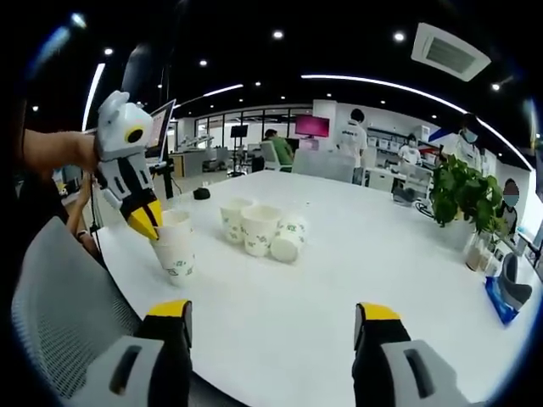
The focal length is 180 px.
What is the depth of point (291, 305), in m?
0.240
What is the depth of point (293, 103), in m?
4.612
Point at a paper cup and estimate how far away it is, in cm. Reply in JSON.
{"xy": [265, 228], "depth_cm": 31.6}
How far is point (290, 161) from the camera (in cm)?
222.2
